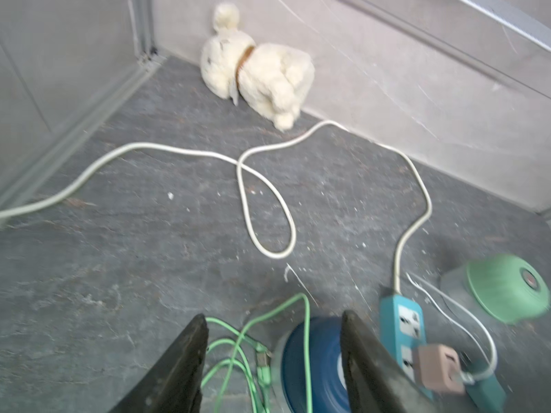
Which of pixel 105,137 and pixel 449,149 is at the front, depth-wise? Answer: Pixel 105,137.
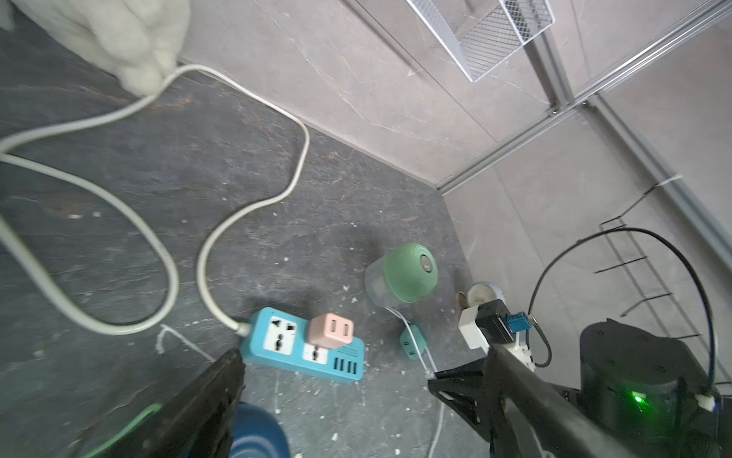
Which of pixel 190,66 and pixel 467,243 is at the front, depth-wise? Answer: Pixel 190,66.
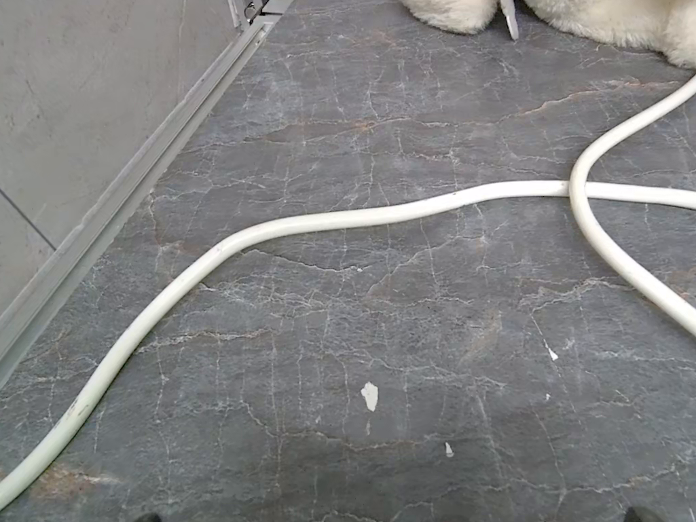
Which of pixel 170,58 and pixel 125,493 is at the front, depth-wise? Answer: Pixel 125,493.
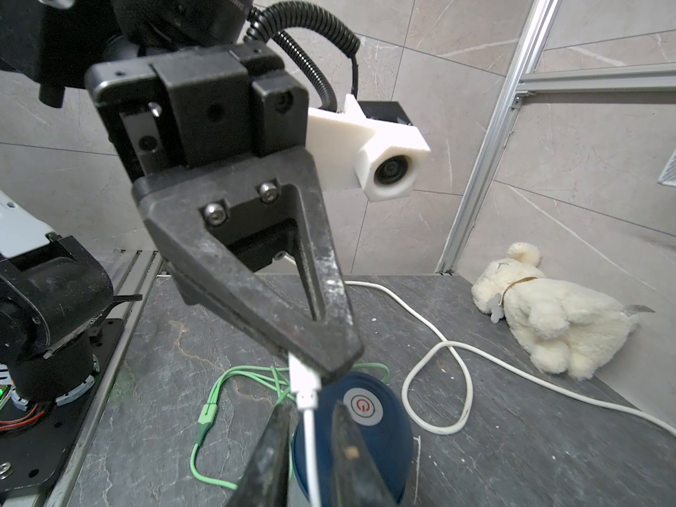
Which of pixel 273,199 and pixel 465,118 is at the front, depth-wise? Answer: Pixel 273,199.
